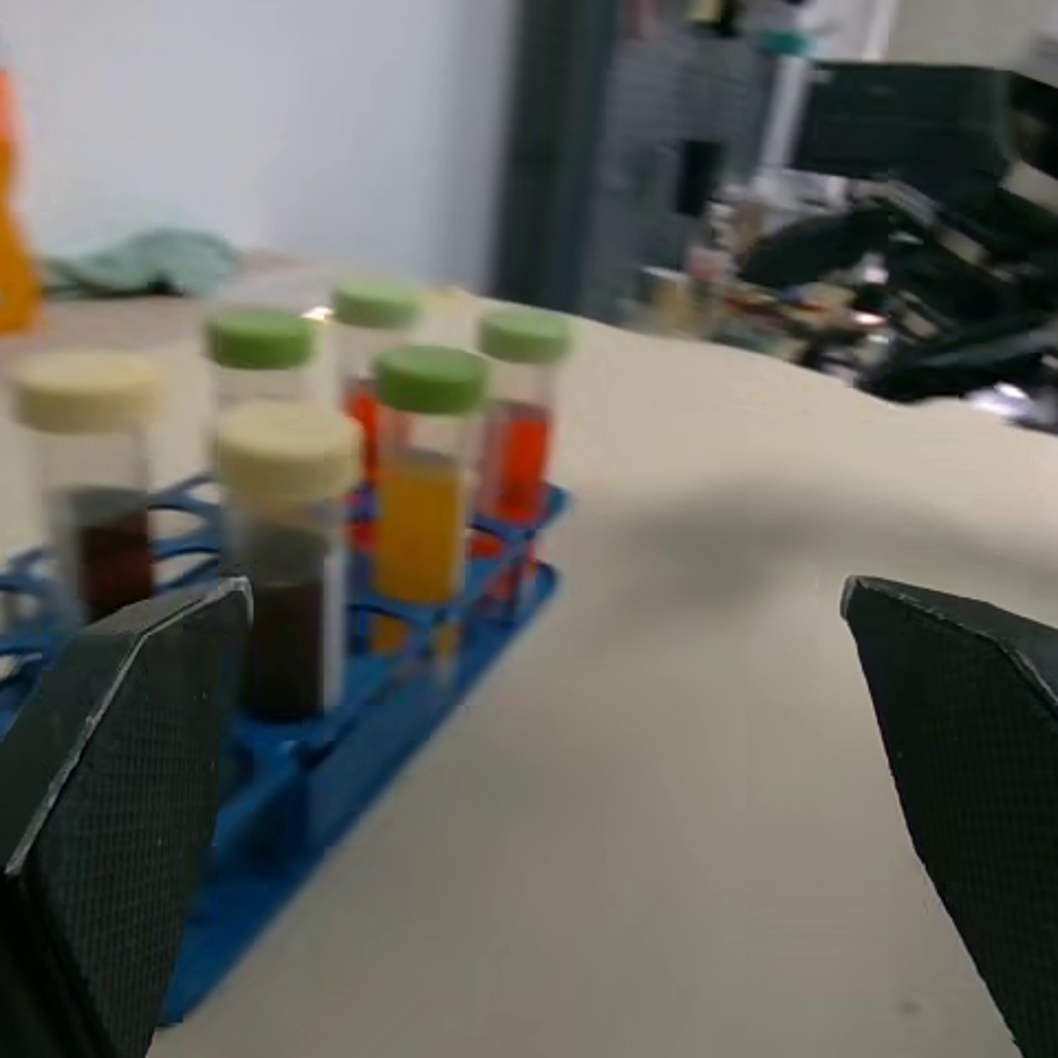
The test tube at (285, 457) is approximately 1.2 inches in width.
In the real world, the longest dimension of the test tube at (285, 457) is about 3.3 inches.
